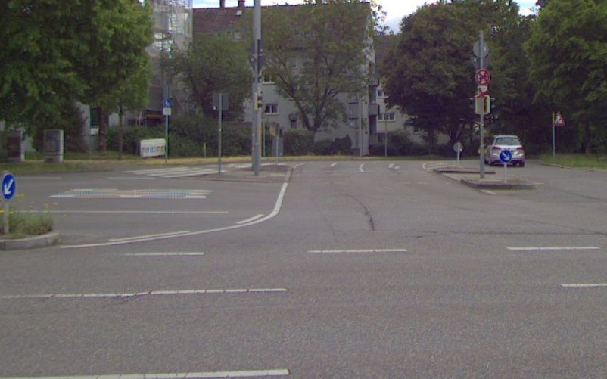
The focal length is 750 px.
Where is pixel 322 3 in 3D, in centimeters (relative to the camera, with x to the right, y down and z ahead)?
(171, -1564, 6406)

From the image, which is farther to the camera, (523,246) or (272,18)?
(272,18)

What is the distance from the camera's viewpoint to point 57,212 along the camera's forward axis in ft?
51.0

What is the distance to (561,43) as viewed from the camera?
43.0 meters

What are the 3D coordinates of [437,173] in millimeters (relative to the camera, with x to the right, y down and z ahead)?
(4863, -571, 26610)

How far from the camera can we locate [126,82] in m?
36.8

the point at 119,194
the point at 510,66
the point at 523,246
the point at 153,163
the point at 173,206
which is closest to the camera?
the point at 523,246

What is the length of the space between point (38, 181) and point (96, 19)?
8372 mm

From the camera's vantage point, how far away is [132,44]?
2968 cm

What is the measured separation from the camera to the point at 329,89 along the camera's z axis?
63.2 m

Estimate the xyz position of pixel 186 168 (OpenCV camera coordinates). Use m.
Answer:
(-4.27, -0.79, 27.82)

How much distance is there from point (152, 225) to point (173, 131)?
115 ft

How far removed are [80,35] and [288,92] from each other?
41.1m

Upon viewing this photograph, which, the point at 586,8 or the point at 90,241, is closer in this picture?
the point at 90,241

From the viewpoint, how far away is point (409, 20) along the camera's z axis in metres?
52.9

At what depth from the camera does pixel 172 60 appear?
5074cm

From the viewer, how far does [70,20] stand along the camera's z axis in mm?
28626

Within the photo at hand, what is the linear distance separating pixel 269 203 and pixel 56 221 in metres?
5.00

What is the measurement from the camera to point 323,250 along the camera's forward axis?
10.9 metres

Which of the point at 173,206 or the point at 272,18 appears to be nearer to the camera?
the point at 173,206

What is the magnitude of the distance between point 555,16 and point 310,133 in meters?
21.0

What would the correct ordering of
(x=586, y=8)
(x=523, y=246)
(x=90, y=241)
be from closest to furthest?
(x=523, y=246) < (x=90, y=241) < (x=586, y=8)

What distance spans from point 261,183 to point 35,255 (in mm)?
11875
